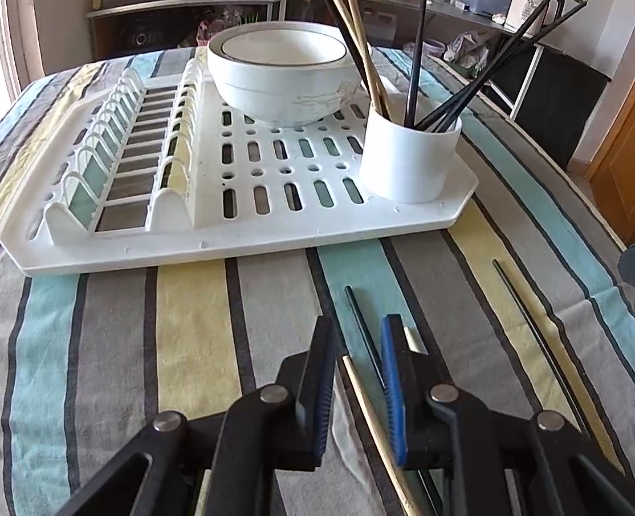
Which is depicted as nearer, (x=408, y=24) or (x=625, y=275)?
(x=625, y=275)

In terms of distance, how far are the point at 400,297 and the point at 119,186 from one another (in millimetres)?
224

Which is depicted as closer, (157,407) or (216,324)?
(157,407)

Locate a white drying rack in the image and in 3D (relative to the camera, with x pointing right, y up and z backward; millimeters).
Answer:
(248, 237), at (-43, 12, -215)

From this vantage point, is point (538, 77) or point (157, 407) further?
point (538, 77)

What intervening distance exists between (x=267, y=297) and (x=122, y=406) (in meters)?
0.105

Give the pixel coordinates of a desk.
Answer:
(191, 328)

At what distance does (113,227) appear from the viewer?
0.703 feet

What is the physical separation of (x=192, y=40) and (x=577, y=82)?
1.841 m

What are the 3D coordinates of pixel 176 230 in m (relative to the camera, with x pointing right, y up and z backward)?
(-0.091, 0.017, -0.212)

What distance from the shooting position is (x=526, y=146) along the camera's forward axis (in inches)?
14.36

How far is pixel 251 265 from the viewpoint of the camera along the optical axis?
21.5 centimetres

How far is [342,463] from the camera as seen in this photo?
0.146 meters

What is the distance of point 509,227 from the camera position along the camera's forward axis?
264 mm

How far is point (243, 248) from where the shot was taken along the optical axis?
0.680ft

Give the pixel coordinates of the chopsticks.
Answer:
(419, 43)

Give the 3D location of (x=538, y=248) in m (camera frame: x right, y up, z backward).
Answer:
(0.183, 0.006, -0.252)

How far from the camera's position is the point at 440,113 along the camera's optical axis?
0.236 metres

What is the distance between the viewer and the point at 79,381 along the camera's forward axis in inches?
6.00

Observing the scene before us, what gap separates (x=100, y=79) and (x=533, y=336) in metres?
0.582
